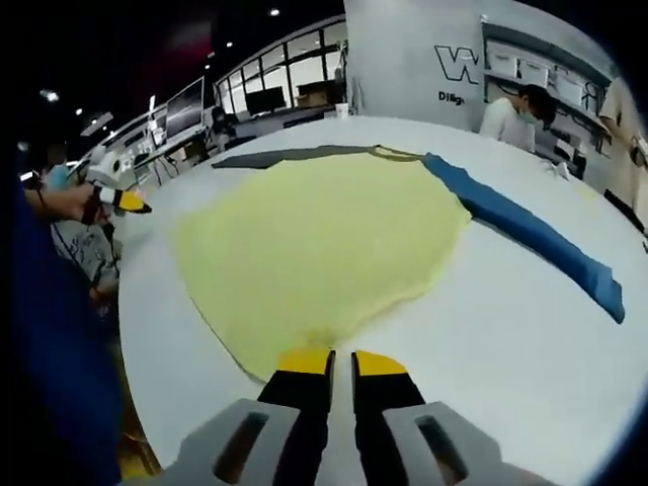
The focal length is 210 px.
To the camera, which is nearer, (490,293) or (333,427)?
(333,427)

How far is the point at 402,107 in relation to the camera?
2.130m

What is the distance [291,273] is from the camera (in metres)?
0.183

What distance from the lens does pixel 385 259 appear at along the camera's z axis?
0.602 feet

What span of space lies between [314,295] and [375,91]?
2.892 meters

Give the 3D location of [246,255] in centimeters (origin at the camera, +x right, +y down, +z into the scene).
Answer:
(-9.3, 0.2, 20.8)

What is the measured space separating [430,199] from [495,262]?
11.8 centimetres

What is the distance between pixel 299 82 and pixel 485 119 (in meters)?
4.005

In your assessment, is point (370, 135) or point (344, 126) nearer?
point (370, 135)

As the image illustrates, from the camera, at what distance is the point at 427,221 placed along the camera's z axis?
21.7cm

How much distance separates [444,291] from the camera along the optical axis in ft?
0.510

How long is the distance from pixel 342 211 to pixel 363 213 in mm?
25

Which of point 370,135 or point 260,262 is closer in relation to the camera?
point 260,262

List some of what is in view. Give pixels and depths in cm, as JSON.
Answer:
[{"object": "yellow garment", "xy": [319, 243], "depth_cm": 20.9}, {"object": "white table", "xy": [506, 324], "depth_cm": 12.2}]

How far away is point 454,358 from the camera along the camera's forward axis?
11.4 centimetres

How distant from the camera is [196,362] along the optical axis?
125mm

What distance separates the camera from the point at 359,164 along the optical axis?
359 mm

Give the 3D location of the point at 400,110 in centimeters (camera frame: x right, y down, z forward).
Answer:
(80.1, -180.0, 217.0)
